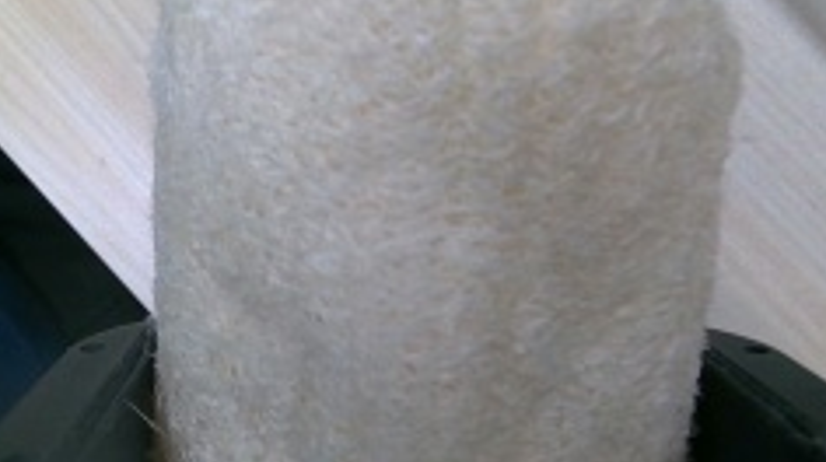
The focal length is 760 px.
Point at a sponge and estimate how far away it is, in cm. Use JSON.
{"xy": [428, 309], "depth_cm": 6.5}
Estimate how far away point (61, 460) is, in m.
0.070
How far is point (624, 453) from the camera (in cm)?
7.5
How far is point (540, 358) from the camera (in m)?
0.069
